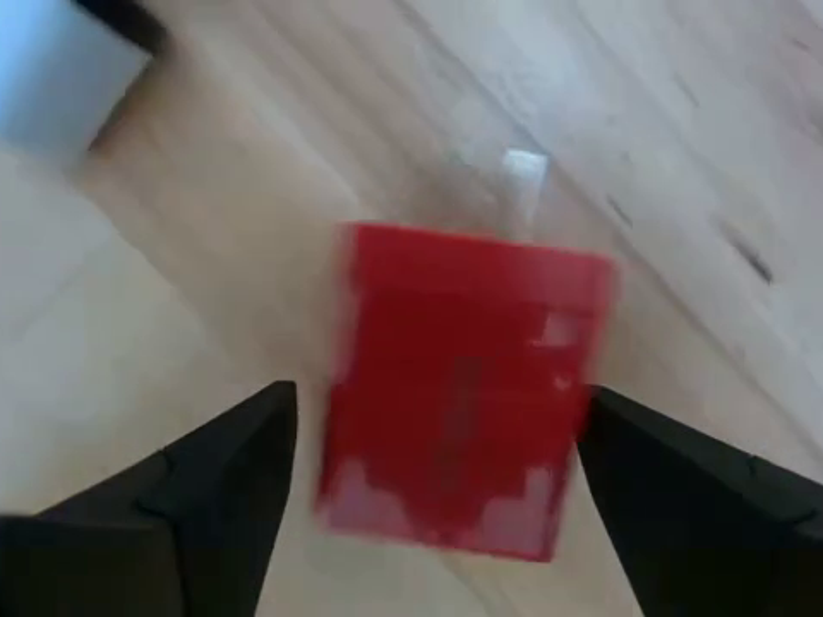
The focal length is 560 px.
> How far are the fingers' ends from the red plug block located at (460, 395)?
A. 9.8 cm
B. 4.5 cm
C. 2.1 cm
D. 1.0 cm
C. 2.1 cm
